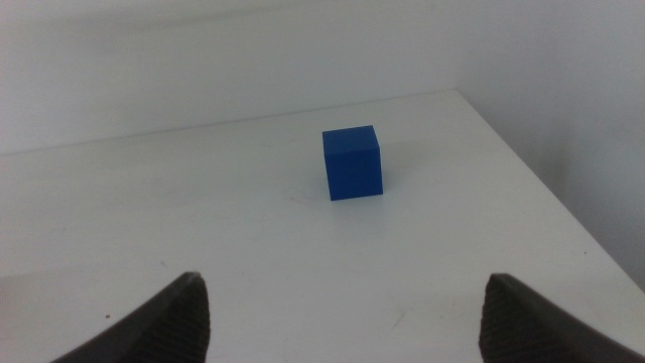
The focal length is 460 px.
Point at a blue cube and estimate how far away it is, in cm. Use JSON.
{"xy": [352, 164], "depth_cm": 41.5}
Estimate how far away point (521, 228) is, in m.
0.369
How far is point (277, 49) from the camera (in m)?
0.595
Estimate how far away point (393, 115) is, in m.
0.594
